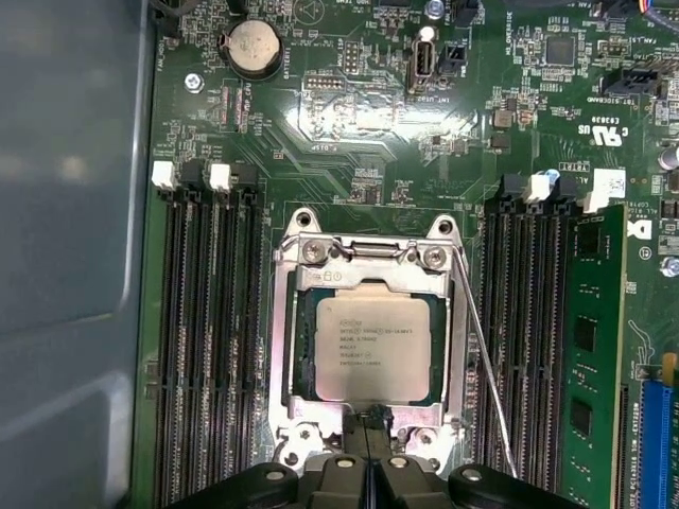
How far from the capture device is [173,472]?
0.164m

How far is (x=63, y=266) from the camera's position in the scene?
122 mm

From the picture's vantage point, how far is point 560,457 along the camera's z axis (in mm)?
162

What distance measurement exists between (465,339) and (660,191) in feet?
0.332

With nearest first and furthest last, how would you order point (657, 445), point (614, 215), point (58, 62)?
point (58, 62) < point (614, 215) < point (657, 445)

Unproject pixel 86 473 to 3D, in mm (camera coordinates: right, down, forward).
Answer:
(-89, 75, 146)

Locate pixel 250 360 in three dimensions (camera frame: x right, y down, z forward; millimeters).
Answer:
(-34, 39, 165)

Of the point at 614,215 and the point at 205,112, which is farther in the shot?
the point at 205,112

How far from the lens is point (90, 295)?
0.449 feet

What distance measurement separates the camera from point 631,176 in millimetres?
170

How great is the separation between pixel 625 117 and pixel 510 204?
0.068 meters

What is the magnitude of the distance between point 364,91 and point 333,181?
0.127 feet

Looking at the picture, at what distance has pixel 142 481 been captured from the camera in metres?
0.164

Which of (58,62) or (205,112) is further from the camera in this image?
(205,112)

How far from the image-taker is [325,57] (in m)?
0.169

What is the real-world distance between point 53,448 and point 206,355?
55mm

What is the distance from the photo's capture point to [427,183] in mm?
169
